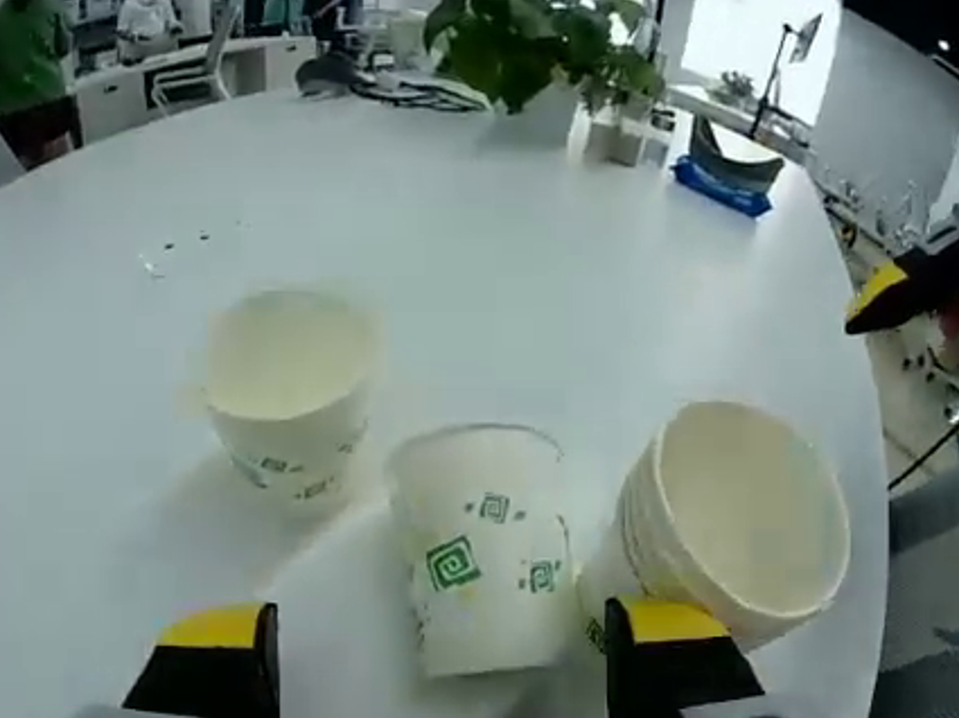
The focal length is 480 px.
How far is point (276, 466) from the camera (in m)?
0.168
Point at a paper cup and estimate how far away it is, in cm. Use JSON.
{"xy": [481, 529], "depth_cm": 14.8}
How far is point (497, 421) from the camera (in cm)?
26.2
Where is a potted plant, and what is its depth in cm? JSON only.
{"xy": [531, 46], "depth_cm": 54.6}
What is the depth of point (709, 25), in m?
3.318
